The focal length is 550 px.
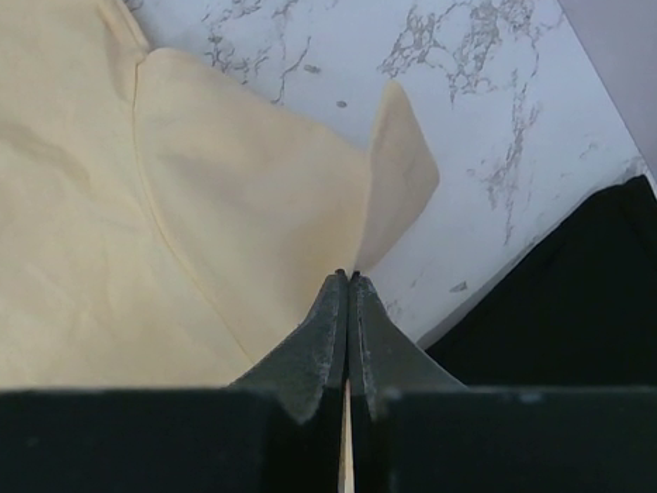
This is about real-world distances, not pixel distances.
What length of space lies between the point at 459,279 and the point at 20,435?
0.346m

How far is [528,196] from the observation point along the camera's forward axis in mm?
372

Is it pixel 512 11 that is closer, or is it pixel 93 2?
pixel 93 2

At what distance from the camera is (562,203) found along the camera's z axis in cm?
38.0

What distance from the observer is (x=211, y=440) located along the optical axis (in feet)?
0.109

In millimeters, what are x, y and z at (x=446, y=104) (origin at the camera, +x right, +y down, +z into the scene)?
(76, -91, 347)

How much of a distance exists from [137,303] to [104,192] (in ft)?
0.206

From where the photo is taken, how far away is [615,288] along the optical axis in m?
0.369

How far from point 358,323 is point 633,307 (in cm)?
33.7

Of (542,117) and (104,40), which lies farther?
(542,117)

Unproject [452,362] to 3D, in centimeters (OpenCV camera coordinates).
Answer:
(7.8, 7.2, 34.4)

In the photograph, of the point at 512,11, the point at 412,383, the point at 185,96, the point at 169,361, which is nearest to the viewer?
the point at 412,383

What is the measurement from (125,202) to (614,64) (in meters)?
0.326

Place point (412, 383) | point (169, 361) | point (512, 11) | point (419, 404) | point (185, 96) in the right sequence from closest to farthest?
point (419, 404), point (412, 383), point (185, 96), point (169, 361), point (512, 11)

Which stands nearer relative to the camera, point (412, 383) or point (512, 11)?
point (412, 383)

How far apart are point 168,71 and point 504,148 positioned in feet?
0.715

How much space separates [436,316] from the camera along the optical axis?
36.2cm

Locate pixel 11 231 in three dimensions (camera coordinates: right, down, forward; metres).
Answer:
(-0.161, -0.008, 0.287)

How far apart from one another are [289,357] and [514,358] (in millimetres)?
296

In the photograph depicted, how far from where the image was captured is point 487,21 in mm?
348

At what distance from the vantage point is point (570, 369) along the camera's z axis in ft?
1.207

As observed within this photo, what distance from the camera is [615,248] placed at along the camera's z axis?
0.366 m

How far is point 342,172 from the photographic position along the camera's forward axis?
30.7 cm
